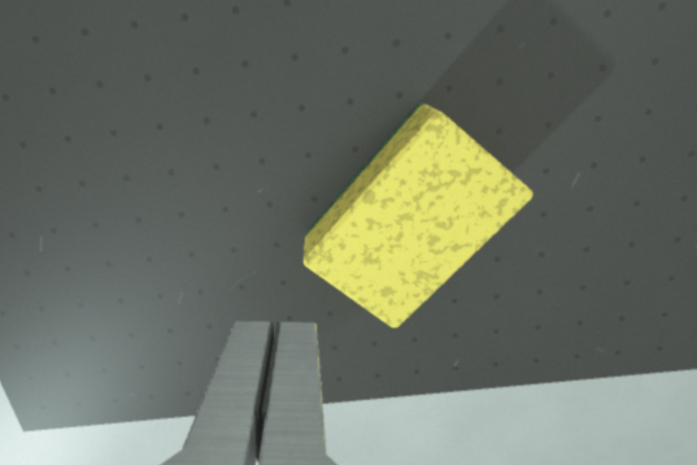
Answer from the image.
[request] State the distance between the gripper fingertips and the sponge near <412, 216>.
(A) 7.0 centimetres
(B) 19.5 centimetres
(C) 11.6 centimetres
(D) 32.5 centimetres
[reply] C
[request] how far left or right do the fingers have to go to be in line with the spot at <676, 77>
(A) 19.1 centimetres left
(B) 19.1 centimetres right
[reply] B
[request] Is the gripper more to the left than the spot at <601, 400> is?
(A) No
(B) Yes
[reply] B
